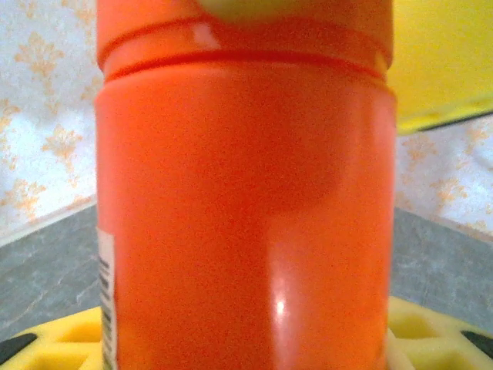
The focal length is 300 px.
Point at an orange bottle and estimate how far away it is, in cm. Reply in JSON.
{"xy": [245, 139], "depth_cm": 4.4}
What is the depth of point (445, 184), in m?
0.552
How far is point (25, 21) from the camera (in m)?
0.376
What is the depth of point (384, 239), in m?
0.054
